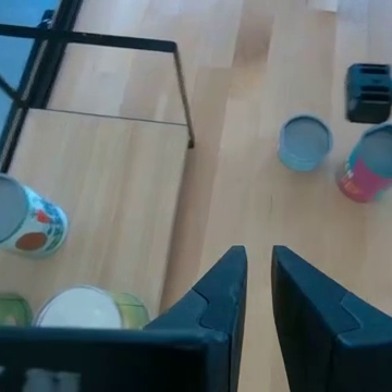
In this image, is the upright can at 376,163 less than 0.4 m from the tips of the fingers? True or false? True.
